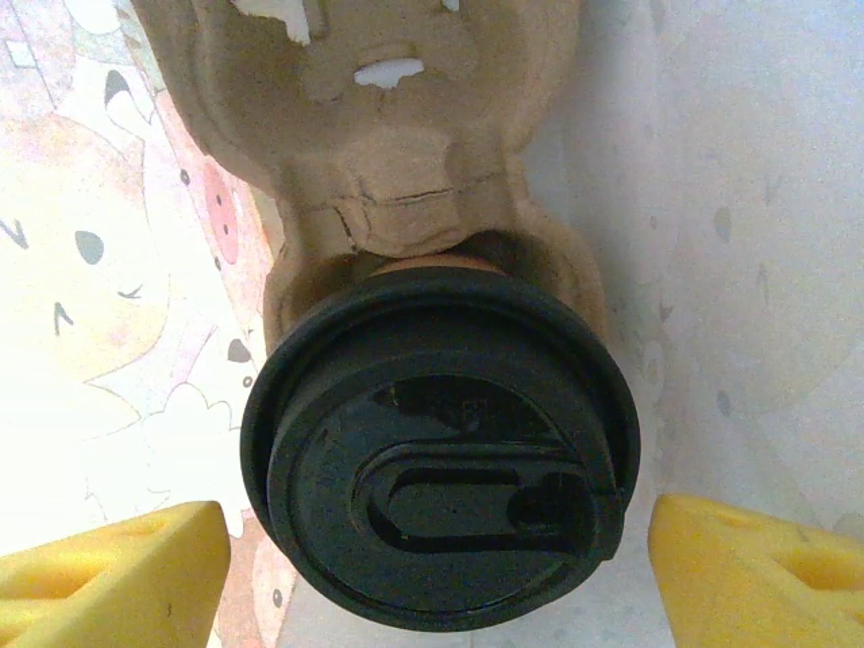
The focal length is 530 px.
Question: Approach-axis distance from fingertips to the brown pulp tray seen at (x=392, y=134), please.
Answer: 7.4 cm.

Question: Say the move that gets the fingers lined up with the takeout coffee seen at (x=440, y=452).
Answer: 0.0 cm to the right and 0.7 cm up.

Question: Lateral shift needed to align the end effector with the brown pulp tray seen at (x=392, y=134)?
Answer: 1.1 cm to the left.

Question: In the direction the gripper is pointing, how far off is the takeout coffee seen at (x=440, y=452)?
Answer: 1.0 cm.

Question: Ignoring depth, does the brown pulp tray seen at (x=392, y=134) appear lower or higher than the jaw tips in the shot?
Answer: Higher.

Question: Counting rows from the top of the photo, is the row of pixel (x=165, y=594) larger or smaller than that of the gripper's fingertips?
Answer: Larger.

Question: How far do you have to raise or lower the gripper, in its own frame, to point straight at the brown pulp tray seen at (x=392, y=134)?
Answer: 5.8 cm up.

